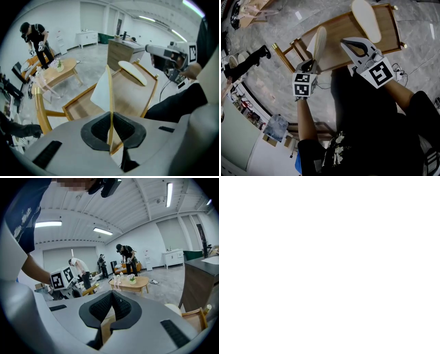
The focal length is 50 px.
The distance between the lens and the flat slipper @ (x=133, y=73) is 0.328 m.
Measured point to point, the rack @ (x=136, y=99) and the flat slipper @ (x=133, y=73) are 0.174 m apart.
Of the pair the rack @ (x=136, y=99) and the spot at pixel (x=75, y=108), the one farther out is the rack @ (x=136, y=99).
